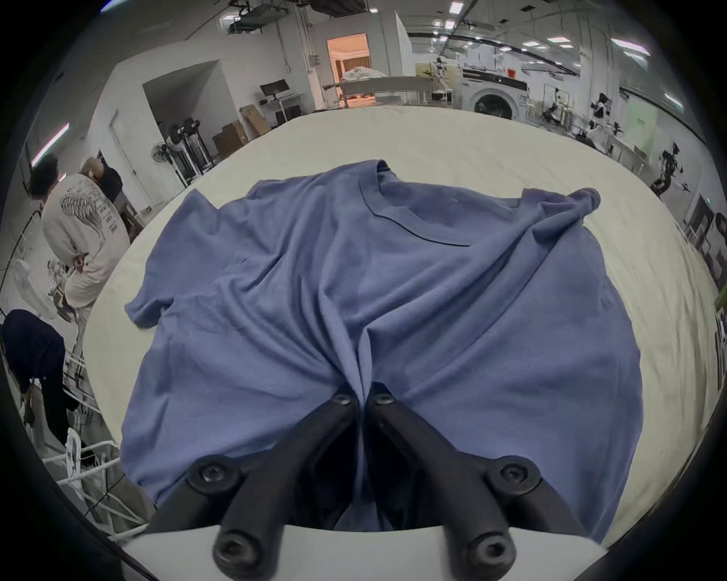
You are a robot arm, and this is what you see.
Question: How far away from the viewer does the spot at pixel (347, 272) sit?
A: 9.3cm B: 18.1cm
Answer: B

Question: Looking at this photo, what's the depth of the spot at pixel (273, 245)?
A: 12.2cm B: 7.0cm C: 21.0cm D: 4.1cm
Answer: C

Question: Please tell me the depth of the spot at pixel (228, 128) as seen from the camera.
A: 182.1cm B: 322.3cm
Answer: B

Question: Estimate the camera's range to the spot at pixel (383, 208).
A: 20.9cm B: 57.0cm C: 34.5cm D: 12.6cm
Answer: A

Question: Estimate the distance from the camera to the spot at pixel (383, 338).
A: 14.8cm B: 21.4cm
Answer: A

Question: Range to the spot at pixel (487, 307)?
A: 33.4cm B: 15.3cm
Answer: B

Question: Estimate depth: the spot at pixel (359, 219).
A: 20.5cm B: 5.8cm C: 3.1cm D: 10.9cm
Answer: A

